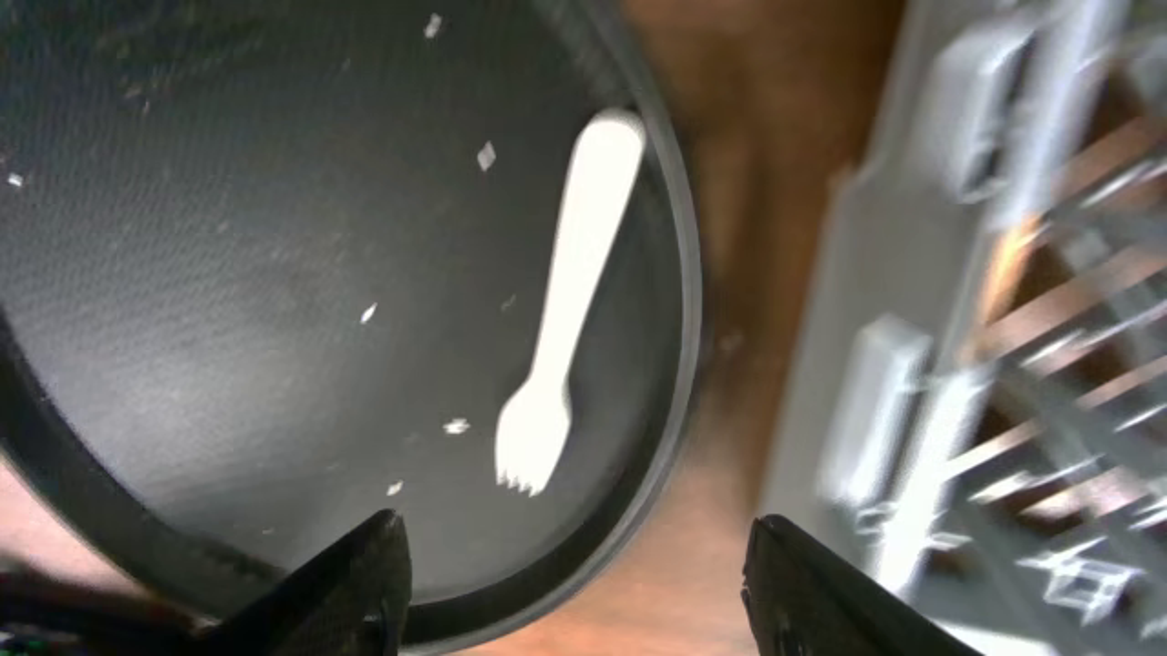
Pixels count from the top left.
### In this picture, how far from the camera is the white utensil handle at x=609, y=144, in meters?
0.215m.

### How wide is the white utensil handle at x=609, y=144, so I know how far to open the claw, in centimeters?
2.2cm.

